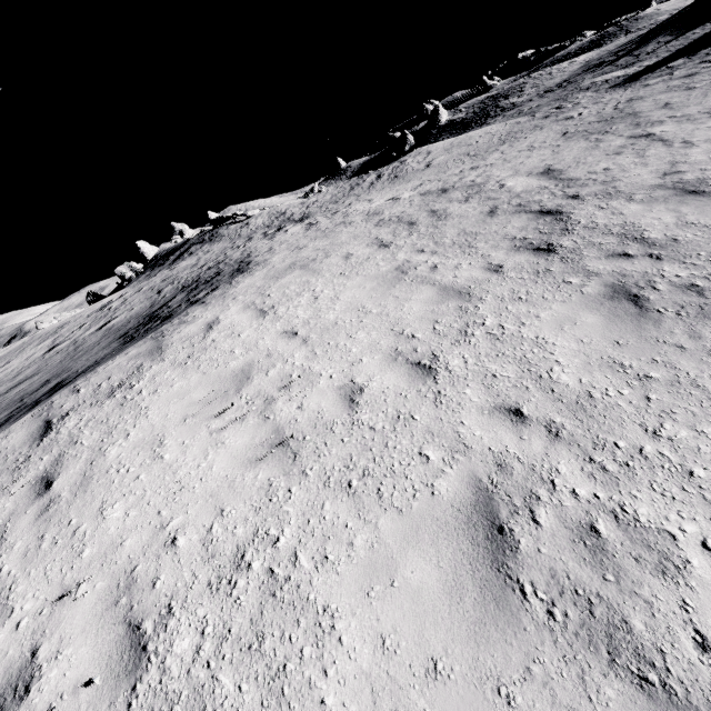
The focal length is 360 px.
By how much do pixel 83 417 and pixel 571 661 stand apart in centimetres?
671

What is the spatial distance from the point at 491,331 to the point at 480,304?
832mm

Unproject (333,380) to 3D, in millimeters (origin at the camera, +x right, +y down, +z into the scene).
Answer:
(-324, 374, 5324)

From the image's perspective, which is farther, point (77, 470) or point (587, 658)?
point (77, 470)

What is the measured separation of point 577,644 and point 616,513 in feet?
3.56

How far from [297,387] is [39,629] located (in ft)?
11.7

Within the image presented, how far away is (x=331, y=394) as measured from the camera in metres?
5.06

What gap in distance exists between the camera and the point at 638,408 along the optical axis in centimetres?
369

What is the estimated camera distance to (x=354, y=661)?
257cm

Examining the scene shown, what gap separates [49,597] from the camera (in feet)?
11.4

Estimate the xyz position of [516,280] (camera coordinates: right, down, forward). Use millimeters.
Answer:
(2870, -1341, 6355)

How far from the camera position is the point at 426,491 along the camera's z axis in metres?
3.49

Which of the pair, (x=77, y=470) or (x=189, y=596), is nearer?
(x=189, y=596)

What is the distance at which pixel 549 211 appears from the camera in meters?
8.59

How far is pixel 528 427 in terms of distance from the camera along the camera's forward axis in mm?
3799

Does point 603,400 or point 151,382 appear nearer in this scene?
point 603,400

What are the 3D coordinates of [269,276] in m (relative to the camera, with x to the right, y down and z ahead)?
(-2.48, -2.28, 10.23)

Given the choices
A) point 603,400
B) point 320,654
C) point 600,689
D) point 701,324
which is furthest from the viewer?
point 701,324

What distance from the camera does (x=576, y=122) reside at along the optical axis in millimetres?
16547

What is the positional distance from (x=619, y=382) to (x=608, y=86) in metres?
27.6

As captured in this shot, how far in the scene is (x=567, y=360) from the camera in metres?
4.43

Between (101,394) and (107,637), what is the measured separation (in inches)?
163

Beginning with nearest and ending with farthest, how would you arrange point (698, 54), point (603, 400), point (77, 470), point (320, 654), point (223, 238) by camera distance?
point (320, 654) → point (603, 400) → point (77, 470) → point (698, 54) → point (223, 238)
